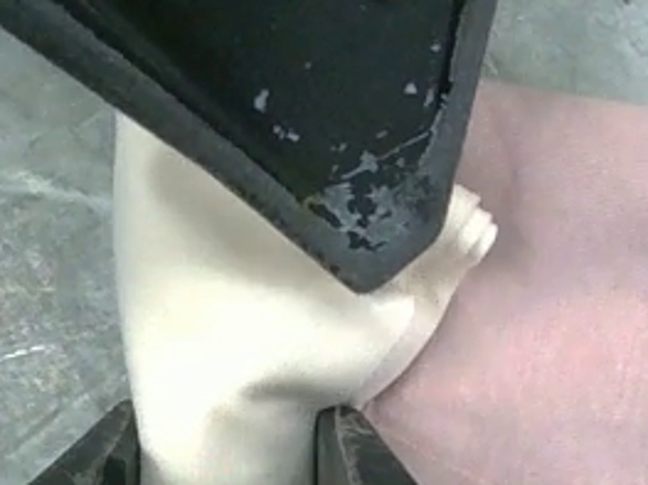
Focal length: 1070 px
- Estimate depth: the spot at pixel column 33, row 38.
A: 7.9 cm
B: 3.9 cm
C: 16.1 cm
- A
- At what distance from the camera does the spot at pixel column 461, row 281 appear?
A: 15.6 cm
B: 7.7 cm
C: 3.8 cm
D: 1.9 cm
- A
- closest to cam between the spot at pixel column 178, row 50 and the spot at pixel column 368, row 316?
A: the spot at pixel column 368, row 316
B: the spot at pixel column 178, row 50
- B
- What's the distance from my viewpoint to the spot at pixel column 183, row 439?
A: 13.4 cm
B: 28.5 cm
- A
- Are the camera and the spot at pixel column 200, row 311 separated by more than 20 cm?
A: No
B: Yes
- A
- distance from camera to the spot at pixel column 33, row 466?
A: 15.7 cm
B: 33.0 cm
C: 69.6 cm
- A
